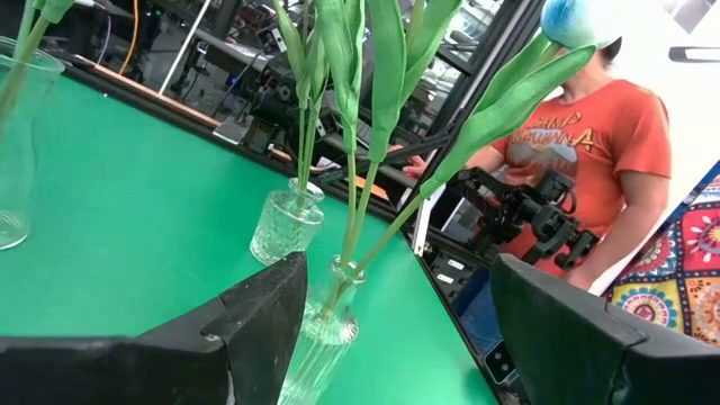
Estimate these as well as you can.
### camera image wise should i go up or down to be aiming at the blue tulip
up

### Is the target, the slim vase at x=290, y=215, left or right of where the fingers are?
left

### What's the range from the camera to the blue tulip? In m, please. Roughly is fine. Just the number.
0.14

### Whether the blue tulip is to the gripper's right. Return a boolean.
true

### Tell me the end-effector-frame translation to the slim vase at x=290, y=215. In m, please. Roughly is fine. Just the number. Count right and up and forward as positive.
(-0.10, -0.10, 0.30)

